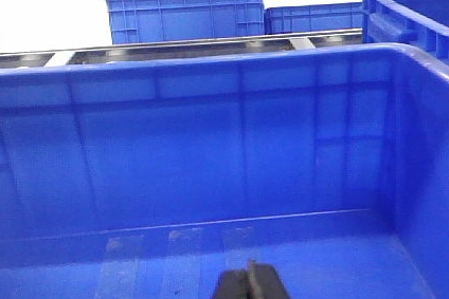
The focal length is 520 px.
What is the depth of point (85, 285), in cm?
40.9
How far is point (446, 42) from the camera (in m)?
0.46
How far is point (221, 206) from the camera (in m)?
0.47
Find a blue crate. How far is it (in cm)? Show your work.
Pixel: (226, 14)
Endpoints: (110, 22), (262, 13)
Apparent span = √((262 - 110)² + (22 - 13)²) = 152 px
Real span ≈ 36.7 cm
Distance = focal length · real span / apparent span = 520 · 36.7 / 152 = 125.6 cm
